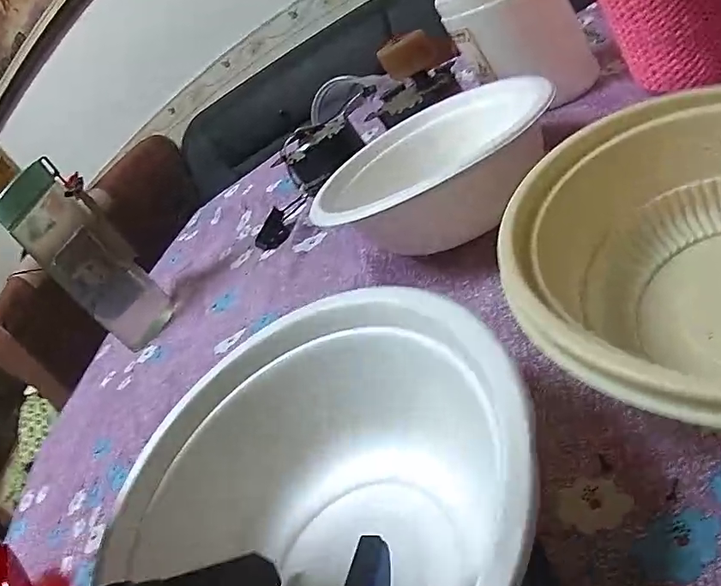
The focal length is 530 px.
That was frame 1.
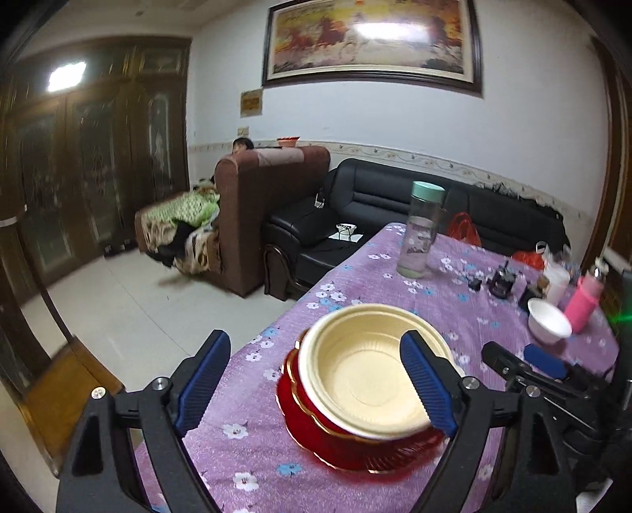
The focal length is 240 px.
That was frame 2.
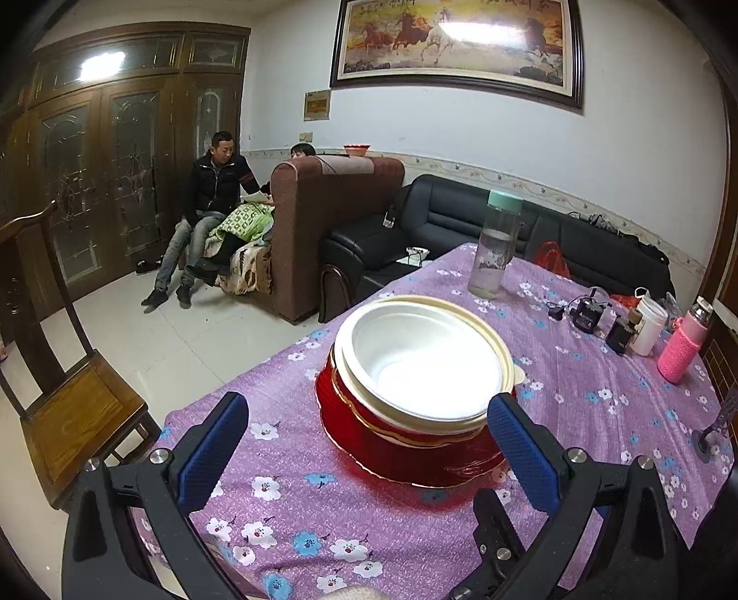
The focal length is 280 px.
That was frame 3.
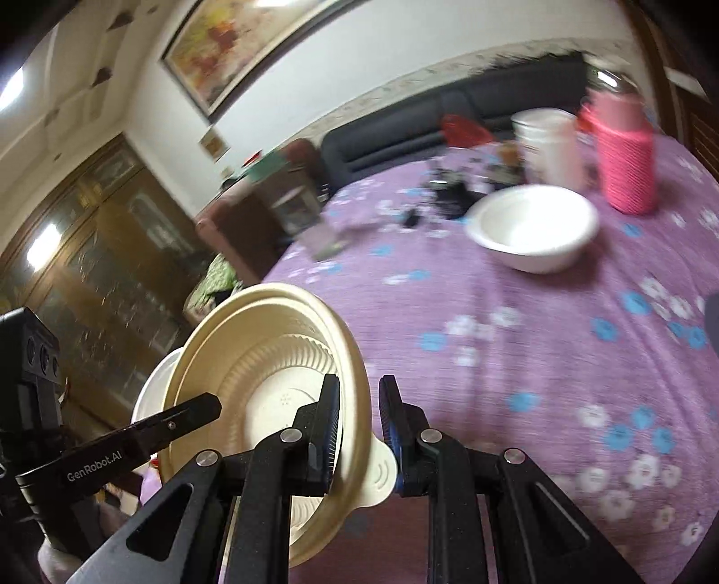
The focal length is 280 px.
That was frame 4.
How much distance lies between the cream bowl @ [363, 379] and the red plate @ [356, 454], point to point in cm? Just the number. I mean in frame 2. 8.4
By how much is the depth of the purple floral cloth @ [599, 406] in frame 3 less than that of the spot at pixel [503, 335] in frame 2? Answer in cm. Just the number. 5.7
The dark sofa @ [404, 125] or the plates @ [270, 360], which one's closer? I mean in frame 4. plates
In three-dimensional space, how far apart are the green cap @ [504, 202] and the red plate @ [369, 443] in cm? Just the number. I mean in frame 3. 44.0
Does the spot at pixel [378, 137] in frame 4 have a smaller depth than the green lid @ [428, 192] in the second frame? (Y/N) N.
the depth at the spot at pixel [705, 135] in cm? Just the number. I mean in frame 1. 15.5
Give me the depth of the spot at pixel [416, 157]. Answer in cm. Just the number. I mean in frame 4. 122.5
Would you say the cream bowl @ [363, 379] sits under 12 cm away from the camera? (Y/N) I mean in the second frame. N.
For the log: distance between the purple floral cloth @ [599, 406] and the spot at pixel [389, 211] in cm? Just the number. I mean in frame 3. 158.2
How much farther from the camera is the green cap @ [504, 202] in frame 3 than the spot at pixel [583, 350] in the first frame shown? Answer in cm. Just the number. 33.0
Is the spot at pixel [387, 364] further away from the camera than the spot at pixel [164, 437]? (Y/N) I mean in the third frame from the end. Y.
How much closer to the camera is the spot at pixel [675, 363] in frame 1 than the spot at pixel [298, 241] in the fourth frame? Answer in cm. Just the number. 32.6
